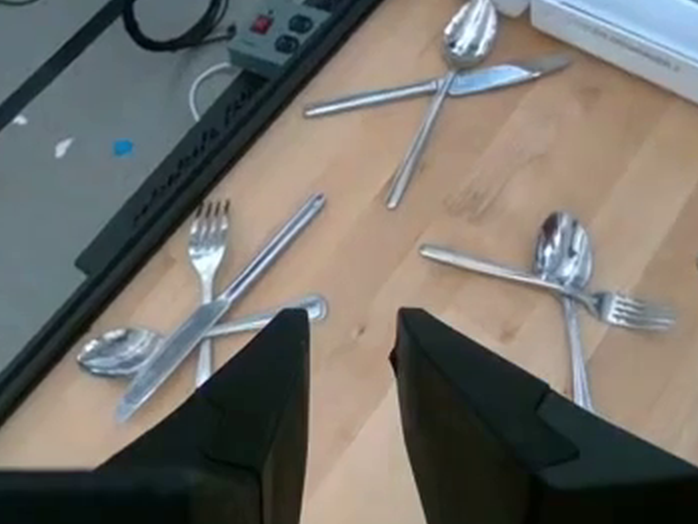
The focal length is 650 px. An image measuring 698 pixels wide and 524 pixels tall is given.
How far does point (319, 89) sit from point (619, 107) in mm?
242

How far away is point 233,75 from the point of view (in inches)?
66.46

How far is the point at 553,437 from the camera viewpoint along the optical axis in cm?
6.7

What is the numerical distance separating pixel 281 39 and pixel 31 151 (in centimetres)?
108.3

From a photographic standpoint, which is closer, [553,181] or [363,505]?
[363,505]

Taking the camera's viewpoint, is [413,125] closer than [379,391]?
No

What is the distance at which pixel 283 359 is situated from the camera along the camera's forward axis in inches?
3.32

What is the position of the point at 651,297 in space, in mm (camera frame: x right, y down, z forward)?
(205, 23, 460)

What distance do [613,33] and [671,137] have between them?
0.091 m

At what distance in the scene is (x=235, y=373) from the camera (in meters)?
0.079

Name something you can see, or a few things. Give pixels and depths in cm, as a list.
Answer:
- power strip (289,23): 90.1 cm

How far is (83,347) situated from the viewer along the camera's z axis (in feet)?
1.566

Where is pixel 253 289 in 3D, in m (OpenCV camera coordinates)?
(-0.073, 0.020, 0.487)

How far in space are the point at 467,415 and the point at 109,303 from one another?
0.459m

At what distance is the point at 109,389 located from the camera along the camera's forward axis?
18.30 inches

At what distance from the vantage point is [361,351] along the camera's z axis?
18.19 inches

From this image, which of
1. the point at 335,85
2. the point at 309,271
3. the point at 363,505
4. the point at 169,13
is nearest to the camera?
the point at 363,505

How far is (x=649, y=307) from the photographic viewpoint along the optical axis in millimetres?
455
